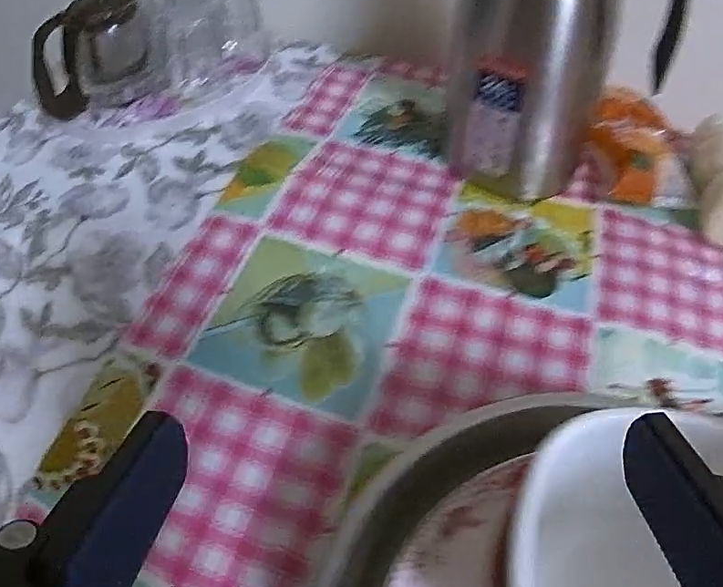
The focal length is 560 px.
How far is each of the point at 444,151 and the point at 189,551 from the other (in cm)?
36.2

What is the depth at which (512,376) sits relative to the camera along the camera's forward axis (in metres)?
0.34

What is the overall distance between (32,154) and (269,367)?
1.171 ft

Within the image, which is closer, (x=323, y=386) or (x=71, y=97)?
(x=323, y=386)

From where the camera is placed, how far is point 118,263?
0.39 meters

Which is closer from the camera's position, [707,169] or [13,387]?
[13,387]

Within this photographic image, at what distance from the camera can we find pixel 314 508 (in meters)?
0.28

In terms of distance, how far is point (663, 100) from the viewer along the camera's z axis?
52.1cm

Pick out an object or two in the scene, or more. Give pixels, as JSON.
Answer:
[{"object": "square bowl", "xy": [614, 567]}]

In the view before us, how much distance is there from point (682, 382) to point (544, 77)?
23.2 cm

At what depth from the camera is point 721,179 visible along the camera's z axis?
380 mm

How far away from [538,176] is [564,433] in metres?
0.30

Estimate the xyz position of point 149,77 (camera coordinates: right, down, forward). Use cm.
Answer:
(-21.2, -20.9, 49.5)

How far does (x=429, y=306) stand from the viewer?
370 mm

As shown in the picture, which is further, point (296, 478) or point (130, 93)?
point (130, 93)

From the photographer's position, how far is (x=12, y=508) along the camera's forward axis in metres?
0.27

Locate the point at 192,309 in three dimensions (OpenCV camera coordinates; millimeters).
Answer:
(-113, 11, 365)

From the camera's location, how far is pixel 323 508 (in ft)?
0.93
